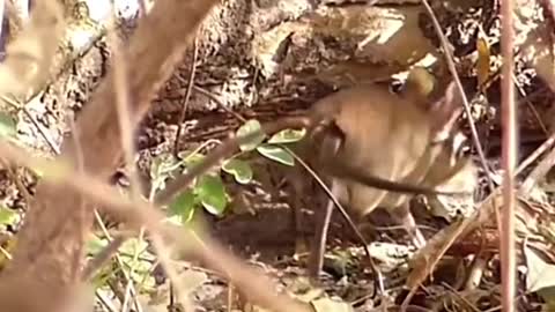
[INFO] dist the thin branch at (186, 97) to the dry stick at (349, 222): 6 in.
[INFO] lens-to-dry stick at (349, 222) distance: 45 in.
